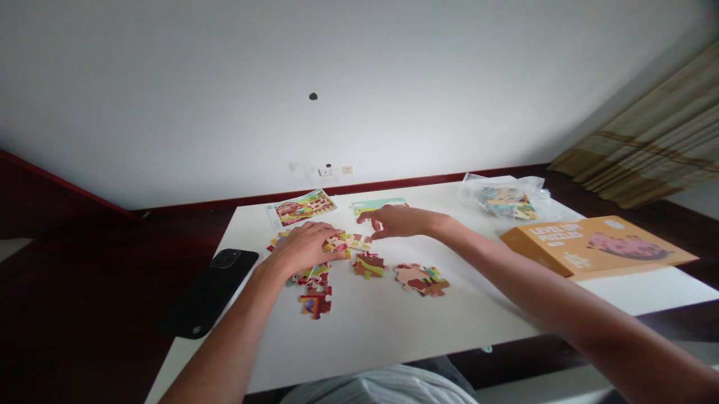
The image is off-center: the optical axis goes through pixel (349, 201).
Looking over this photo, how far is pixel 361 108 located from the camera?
3.793ft

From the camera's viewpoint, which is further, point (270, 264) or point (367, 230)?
point (367, 230)

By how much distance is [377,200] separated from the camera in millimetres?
524

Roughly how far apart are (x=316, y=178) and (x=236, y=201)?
75.6 centimetres

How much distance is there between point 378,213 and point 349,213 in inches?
6.32

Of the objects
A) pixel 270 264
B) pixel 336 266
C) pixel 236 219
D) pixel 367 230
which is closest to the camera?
pixel 270 264

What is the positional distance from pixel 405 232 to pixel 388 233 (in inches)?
1.41

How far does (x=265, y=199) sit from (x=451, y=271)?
138.8 centimetres

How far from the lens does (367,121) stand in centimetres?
120.0

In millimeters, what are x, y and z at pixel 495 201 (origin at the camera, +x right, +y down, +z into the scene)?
(388, 1, 462)

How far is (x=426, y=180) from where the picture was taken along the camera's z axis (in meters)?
1.61

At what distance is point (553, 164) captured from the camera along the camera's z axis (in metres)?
1.61

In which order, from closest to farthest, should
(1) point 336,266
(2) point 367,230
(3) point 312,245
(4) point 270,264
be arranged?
(4) point 270,264
(3) point 312,245
(1) point 336,266
(2) point 367,230

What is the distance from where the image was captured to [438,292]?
0.31 metres

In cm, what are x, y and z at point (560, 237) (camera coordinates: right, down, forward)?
(39.9, 9.1, 32.8)

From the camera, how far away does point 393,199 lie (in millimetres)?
517

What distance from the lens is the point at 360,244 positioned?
0.40 metres

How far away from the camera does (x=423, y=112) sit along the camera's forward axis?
123.4cm

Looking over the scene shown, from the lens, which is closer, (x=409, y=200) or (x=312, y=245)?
(x=312, y=245)

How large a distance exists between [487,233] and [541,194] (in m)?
0.22

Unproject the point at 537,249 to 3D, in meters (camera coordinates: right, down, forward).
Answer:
(0.343, 0.118, 0.317)

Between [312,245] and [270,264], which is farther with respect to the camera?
[312,245]

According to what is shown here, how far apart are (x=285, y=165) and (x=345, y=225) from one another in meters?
1.04
